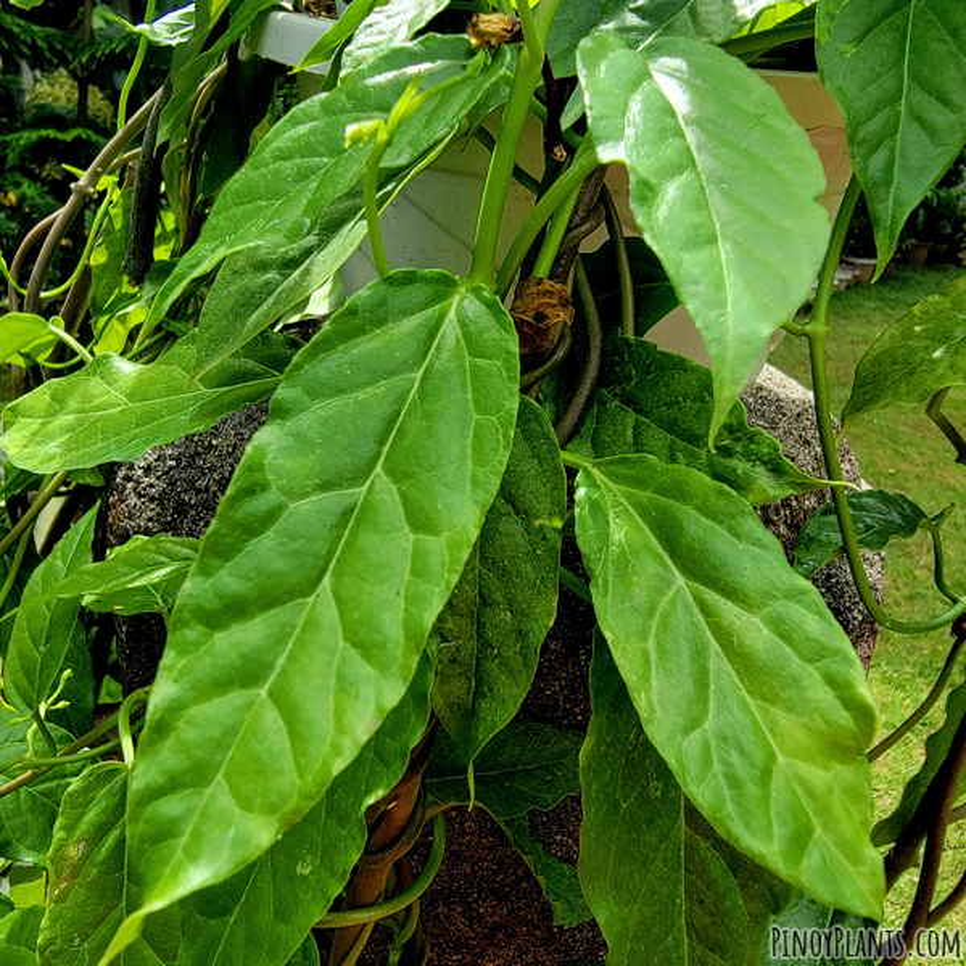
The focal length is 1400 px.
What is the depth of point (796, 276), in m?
0.243
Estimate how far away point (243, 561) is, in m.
0.263
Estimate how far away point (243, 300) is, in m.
0.321
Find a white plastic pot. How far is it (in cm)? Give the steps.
Location: (464, 176)
Edges: (251, 50), (836, 210)
Size in pixels = √((836 − 251)² + (210 − 50)²) = 606 px
Actual size ≈ 17.3 cm
Distance from the camera = focal length × actual size ÷ size in pixels = 1400 × 17.3 ÷ 606 = 40.0 cm
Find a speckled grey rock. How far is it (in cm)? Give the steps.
Location: (796, 511)
Edges: (767, 366), (866, 668)
Size in pixels = √((866 − 767)² + (668 − 366)²) = 318 px
Actual size ≈ 10.6 cm
Distance from the camera = focal length × actual size ÷ size in pixels = 1400 × 10.6 ÷ 318 = 46.7 cm
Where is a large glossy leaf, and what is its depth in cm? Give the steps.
Location: (322, 570)
Edges: (134, 928), (467, 285)
Size in pixels = √((467 − 134)² + (928 − 285)²) = 724 px
Actual size ≈ 13.6 cm
Distance from the camera = focal length × actual size ÷ size in pixels = 1400 × 13.6 ÷ 724 = 26.3 cm
